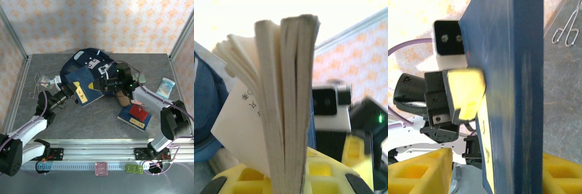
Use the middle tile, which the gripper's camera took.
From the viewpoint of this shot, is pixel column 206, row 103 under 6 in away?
No.
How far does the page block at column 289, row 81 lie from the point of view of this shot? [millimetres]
Somewhere near 50 mm.
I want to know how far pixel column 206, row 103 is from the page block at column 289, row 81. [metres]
0.331 m or so.
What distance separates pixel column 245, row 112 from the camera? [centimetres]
7.5 cm.
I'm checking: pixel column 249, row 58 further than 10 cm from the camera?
No.
